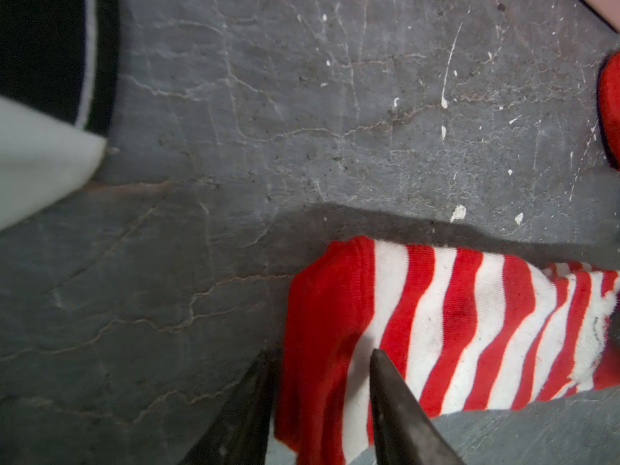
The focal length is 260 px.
When you look at this photo, can you tell me which of the two, the surface at <37, 274> or the surface at <563, 310>, is positioned farther away from the camera that took it?
A: the surface at <37, 274>
B: the surface at <563, 310>
B: the surface at <563, 310>
Along the camera's depth axis, how much farther is the surface at <259, 333> than the surface at <100, 89>?
A: 0.030 meters
B: 0.015 meters
C: 0.062 meters
D: 0.126 meters
A: 0.030 meters
Would you say the surface at <228, 79> sits under 0.07 meters away from the camera?
A: No
B: Yes
A: No
Is the surface at <256, 308> less than 0.2 meters from the camera?
A: Yes
B: No
A: Yes
If you stretched a string from the surface at <27, 236> straight to the surface at <37, 274>, how long would it be?
0.010 meters
